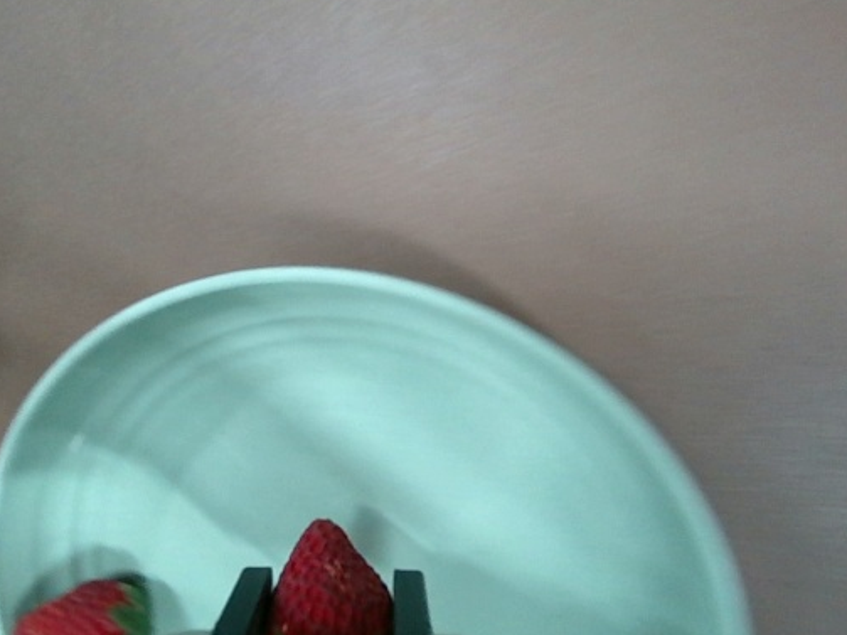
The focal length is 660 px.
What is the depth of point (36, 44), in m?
0.17
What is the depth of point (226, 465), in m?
0.18
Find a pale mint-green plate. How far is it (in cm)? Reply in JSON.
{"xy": [256, 403], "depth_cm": 17.5}
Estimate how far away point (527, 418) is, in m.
0.15
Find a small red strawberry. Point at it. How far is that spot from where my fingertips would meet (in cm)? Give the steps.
Where the fingertips would meet: pixel (331, 633), depth: about 16.4 cm
Small red strawberry: pixel (100, 622), depth: about 18.2 cm
Ahead = object depth - fingertip depth = 18.2 - 16.4 = 1.8 cm
Right of the fingertips: about -6.6 cm
Down from the fingertips: about 0.4 cm
Total distance = sqrt(ahead^2 + right^2 + down^2) = sqrt(1.8^2 + (-6.6)^2 + 0.4^2) = 6.9 cm
